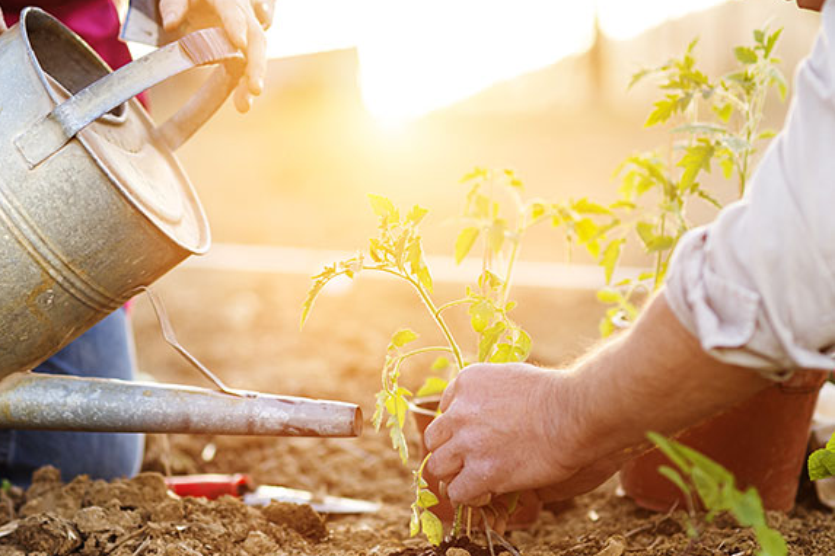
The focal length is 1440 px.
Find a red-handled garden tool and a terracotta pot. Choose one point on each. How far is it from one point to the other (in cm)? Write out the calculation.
Red-handled garden tool: at (263, 494), depth ≈ 130.2 cm
Terracotta pot: at (742, 447), depth ≈ 113.4 cm
Offset across the image ≈ 39.2 cm
Depth offset = 130.2 - 113.4 = 16.8 cm
Straight-line distance = √(offset across the image² + depth offset²) = √(39.2² + 16.8²) = 42.6 cm
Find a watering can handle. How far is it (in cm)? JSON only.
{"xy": [137, 83], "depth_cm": 99.6}
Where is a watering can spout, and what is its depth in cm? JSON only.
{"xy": [150, 408], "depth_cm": 106.5}
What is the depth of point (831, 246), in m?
0.821
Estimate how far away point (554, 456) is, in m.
0.945
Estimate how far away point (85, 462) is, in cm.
142.2
